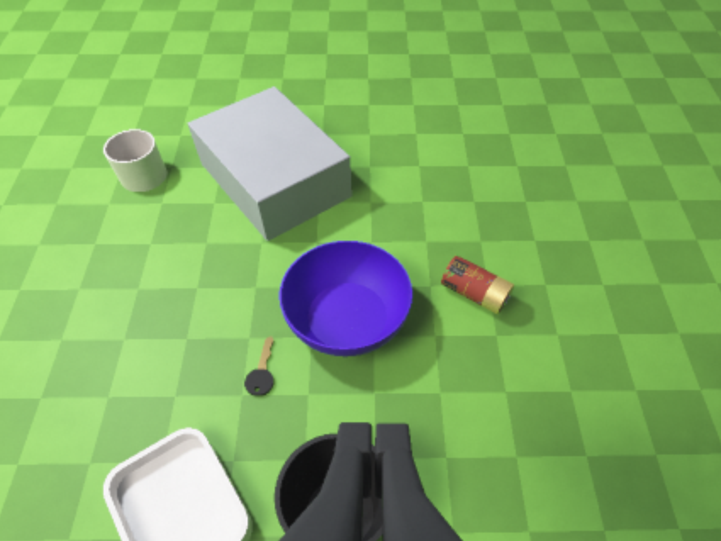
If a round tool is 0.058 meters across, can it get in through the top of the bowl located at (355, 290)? Yep.
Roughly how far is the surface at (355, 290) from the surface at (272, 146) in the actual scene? 0.143 meters.
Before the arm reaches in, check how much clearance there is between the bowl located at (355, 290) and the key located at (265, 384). 0.020 meters.
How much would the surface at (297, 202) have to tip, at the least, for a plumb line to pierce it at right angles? 90°.
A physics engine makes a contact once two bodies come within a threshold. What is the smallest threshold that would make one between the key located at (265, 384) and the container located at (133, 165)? 0.199 meters.
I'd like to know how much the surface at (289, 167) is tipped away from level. 0°.
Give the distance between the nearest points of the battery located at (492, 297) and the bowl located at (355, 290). 0.032 meters.
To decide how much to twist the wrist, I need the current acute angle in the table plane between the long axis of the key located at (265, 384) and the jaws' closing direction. 75°.
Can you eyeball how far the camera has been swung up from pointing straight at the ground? 38°.
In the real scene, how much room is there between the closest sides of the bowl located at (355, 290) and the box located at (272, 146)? 0.054 meters.
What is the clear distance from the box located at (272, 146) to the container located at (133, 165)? 0.032 meters.
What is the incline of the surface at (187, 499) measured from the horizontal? 0°.
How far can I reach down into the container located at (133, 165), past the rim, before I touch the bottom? 0.027 meters.
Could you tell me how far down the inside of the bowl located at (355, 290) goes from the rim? 0.031 meters.
